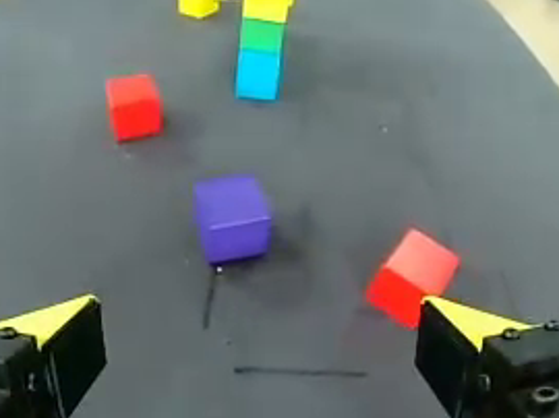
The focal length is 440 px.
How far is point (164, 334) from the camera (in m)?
0.176
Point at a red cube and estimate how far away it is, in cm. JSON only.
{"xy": [410, 276], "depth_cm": 17.9}
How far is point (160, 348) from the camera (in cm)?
17.0
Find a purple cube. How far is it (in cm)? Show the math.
Position in the image: (232, 218)
Edges: (225, 175), (242, 261)
Apparent size = sqrt((242 - 225)**2 + (261 - 175)**2) = 88 px
Real size ~ 4.2 cm
Distance from the camera = focal length * real size / apparent size = 440 * 4.2 / 88 = 21.0 cm
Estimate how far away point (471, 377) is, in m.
0.073
